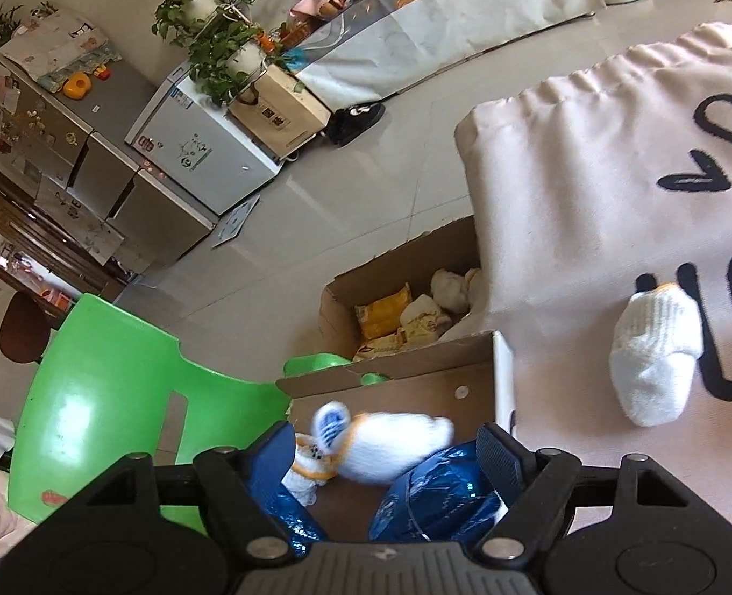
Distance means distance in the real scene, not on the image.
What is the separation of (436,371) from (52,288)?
15.741 ft

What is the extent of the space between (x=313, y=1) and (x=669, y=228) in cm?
162.2

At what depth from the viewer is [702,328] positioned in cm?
18.4

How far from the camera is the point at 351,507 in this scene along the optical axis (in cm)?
26.9

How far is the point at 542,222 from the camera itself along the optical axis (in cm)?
27.4

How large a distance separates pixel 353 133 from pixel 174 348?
4.167 ft

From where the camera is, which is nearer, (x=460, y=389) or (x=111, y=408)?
(x=460, y=389)

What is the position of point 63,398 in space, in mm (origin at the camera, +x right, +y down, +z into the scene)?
(-349, 104, 350)

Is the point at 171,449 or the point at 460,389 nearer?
the point at 460,389

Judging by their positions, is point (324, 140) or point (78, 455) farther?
point (324, 140)

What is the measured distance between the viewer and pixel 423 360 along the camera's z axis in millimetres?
287

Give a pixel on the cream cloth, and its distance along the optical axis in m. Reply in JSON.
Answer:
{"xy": [597, 189], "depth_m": 0.254}

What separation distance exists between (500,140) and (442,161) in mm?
671

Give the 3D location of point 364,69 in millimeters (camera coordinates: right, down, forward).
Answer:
(-16, -916, 1416)

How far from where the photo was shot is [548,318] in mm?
243

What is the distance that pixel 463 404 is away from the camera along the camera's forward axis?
267mm

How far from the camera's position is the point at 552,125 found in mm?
327

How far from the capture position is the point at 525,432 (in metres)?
0.233
